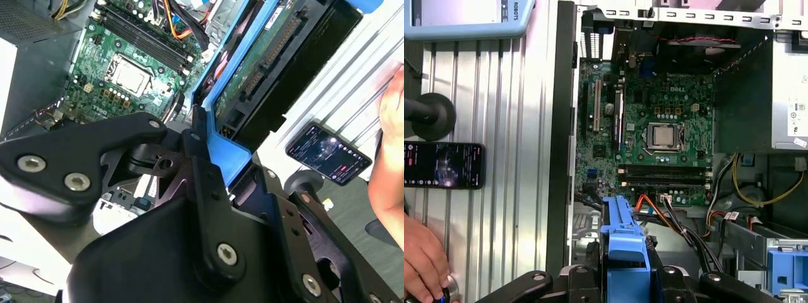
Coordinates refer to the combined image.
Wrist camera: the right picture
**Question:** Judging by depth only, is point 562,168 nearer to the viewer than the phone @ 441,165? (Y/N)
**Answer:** Y.

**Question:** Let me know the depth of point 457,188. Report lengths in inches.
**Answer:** I'd estimate 16.7in.

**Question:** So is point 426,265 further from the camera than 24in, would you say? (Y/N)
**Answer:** N.

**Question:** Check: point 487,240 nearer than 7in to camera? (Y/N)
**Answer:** N.

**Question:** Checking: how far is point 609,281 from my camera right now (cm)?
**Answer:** The camera is 11.9cm from point 609,281.

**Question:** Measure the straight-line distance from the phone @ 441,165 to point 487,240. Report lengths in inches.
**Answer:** About 6.0in, straight-line.

